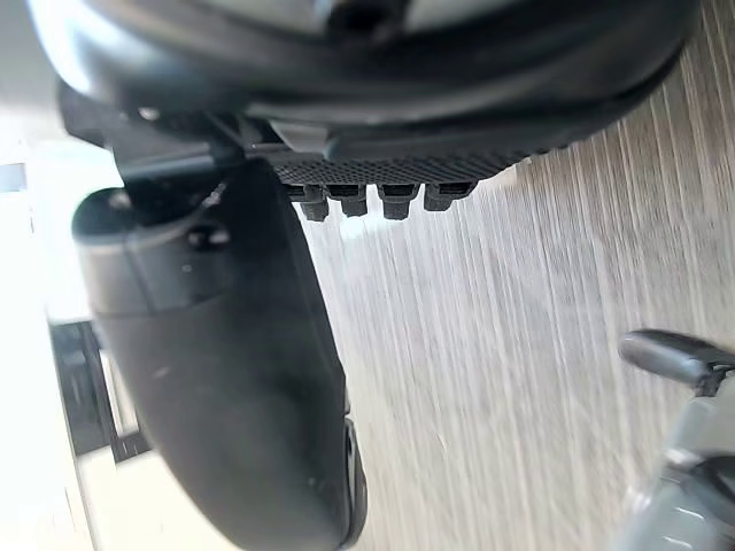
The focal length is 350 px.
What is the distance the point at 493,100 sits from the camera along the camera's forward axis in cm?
4.6

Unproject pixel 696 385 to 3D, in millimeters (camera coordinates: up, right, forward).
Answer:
(-147, 460, 489)

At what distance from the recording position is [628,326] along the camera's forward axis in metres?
0.558

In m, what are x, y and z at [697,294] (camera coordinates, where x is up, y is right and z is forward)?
(-0.019, 0.461, 0.490)

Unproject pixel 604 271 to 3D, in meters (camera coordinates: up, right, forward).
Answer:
(0.016, 0.381, 0.571)

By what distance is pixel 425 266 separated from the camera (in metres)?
0.851

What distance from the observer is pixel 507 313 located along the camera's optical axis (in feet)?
2.332

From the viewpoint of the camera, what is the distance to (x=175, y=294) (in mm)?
44

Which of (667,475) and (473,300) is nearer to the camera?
(667,475)

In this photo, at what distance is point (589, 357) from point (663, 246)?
0.215 metres

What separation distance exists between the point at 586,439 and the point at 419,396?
397 mm

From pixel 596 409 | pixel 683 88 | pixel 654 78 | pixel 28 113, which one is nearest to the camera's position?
pixel 654 78

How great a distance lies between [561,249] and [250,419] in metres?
0.670

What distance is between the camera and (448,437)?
877 millimetres

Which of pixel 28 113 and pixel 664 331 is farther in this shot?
pixel 664 331

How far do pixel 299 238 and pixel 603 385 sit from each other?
70.2 centimetres

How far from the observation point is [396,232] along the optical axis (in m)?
0.905

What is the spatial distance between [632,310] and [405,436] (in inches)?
26.42

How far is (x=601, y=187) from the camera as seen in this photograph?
21.95 inches

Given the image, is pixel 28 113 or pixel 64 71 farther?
pixel 28 113

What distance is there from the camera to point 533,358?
0.684 meters

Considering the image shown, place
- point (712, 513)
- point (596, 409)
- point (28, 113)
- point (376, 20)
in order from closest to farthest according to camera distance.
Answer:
point (376, 20)
point (28, 113)
point (712, 513)
point (596, 409)
